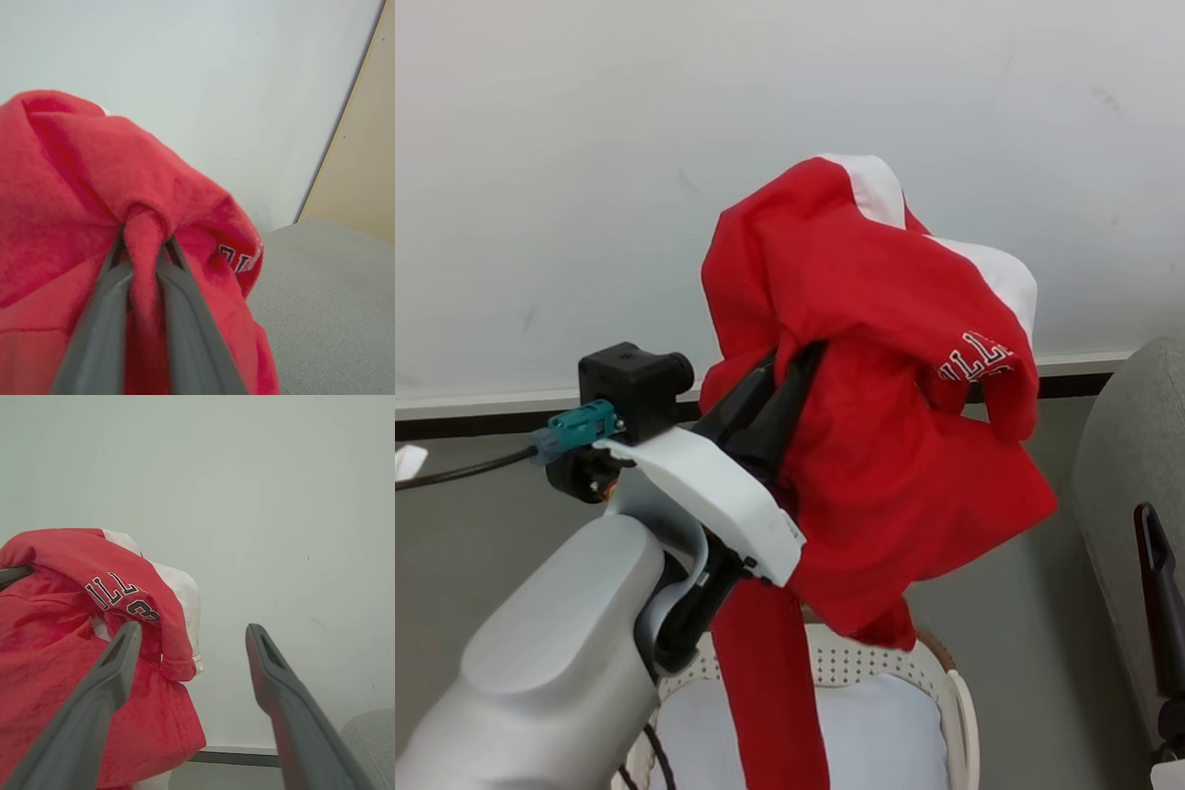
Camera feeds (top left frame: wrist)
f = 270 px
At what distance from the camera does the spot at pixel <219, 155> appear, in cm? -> 97.7
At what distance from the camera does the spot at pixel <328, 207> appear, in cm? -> 144.8
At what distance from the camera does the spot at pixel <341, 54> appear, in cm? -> 127.7
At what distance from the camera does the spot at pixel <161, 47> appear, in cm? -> 65.8
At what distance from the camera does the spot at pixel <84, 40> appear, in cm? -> 51.3
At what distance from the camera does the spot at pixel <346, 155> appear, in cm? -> 137.9
